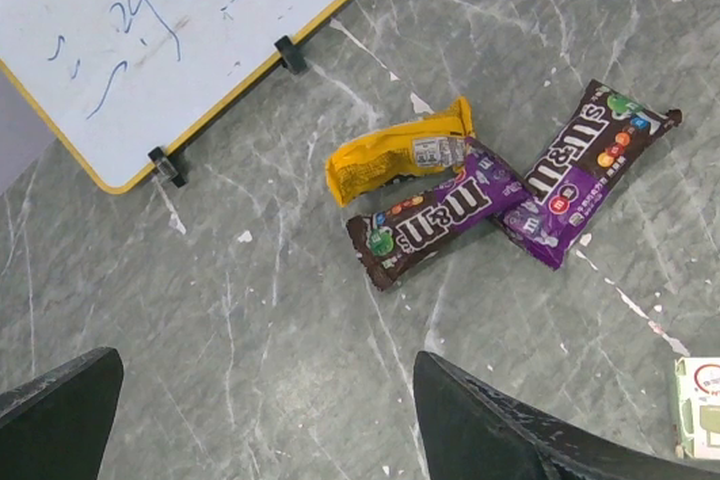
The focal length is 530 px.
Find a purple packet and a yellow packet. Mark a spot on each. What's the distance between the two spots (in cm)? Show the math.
Purple packet: pixel (608, 132), depth ≈ 33.2 cm
Yellow packet: pixel (421, 148), depth ≈ 37.4 cm
Gap across the image ≈ 10.8 cm
Depth gap = 37.4 − 33.2 = 4.2 cm
Total distance = √(gap across the image² + depth gap²) = √(10.8² + 4.2²) = 11.6 cm
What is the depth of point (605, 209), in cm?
34.8
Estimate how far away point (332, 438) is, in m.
0.39
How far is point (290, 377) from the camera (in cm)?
41.6
